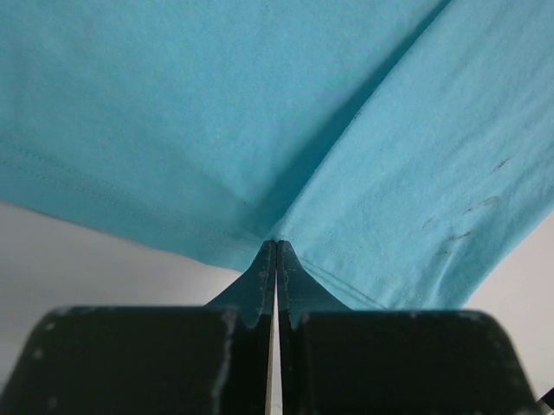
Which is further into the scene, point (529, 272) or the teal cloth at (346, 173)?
point (529, 272)
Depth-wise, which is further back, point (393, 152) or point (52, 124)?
point (393, 152)
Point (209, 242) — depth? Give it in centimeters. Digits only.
16.3
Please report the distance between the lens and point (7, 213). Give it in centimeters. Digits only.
13.5
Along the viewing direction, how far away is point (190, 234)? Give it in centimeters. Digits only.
15.9
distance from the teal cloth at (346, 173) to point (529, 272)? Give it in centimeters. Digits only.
17.2
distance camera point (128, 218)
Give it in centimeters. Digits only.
14.9
